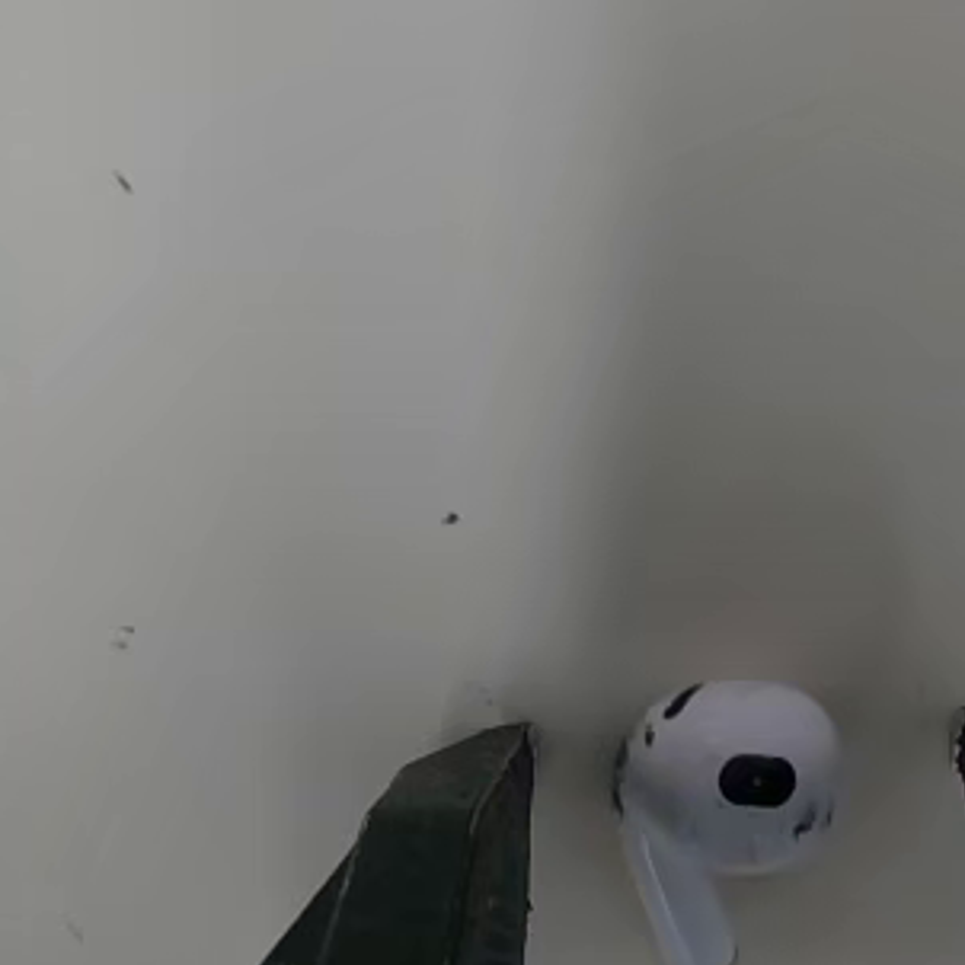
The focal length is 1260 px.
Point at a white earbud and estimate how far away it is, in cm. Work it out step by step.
Position in the image: (726, 771)
Edge pixels: (644, 904), (794, 689)
Size in pixels = √((794 - 644)² + (904 - 689)²) = 262 px
Physical size ≈ 2.2 cm
Depth = focal length · physical size / size in pixels = 1260 · 2.2 / 262 = 10.6 cm
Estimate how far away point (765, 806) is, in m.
0.10
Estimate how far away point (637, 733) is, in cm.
10.0
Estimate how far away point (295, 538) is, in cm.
9.5
